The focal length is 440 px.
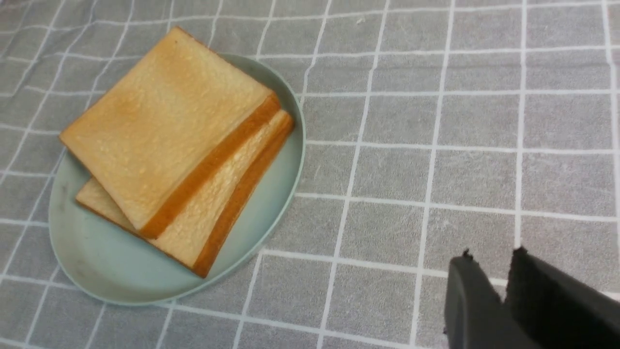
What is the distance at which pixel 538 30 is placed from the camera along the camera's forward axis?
11.63 inches

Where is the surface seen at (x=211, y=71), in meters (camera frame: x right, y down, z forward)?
(-0.075, -0.077, 0.305)

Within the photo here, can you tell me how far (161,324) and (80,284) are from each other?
0.195 ft

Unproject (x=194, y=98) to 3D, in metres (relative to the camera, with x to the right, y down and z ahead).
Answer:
(-0.084, -0.057, 0.299)

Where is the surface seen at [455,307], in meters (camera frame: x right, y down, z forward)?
(0.030, 0.027, 0.096)

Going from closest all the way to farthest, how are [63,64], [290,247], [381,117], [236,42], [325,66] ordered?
1. [290,247]
2. [381,117]
3. [325,66]
4. [236,42]
5. [63,64]

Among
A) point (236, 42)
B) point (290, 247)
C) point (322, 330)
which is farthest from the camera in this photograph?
point (236, 42)

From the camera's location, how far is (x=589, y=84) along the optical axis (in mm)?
264

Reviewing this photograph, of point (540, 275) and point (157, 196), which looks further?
point (157, 196)

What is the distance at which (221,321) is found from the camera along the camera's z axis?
26.0cm

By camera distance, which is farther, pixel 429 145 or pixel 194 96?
pixel 194 96

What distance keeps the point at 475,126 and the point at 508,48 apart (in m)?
0.065

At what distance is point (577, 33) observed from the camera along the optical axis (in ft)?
0.938

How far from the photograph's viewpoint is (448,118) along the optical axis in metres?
0.283

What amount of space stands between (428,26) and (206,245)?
219 millimetres

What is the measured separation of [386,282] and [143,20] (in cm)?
33.2

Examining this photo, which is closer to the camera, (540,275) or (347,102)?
(540,275)

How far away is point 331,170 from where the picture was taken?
288 millimetres

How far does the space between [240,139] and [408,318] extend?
0.487 ft

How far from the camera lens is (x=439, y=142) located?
0.907 feet

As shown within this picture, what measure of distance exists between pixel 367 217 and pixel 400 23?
0.156m

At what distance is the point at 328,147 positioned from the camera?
29.6 centimetres

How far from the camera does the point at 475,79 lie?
287 millimetres
